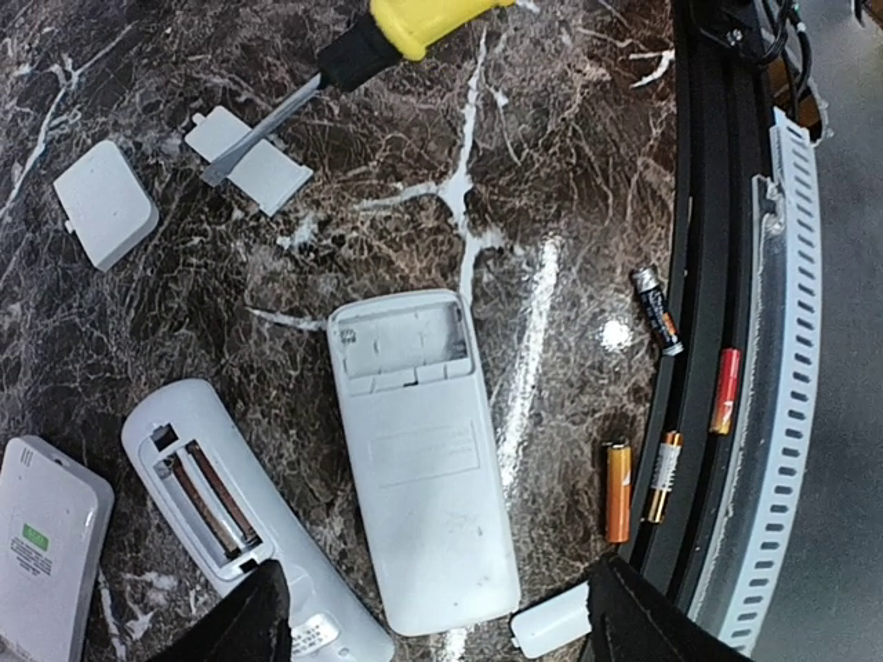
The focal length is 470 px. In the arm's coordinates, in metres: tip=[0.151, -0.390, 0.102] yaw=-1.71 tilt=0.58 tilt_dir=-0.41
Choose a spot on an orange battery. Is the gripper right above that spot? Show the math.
Orange battery: at (617, 454)
Where the gripper would land: (405, 510)
Error right in the image ≈ 0.092 m
Error up in the image ≈ 0.014 m
Image right, in the arm's axes = (cos(yaw), sin(yaw)) = (cos(-1.71), sin(-1.71)) = (-0.139, -0.990)
Image up, in the arm's axes = (-sin(yaw), cos(yaw)) = (0.990, -0.139)
Move = error right × image right + error up × image up = 0.092 × (-0.139, -0.990) + 0.014 × (0.990, -0.139) = (0.001, -0.093) m
Target = tip + move = (0.151, -0.390) + (0.001, -0.093) = (0.152, -0.483) m
Distance to move = √(0.001² + (-0.093)²) = 0.093 m
Lined up (within 0.02 m)? 0.093 ≥ 0.02, so no
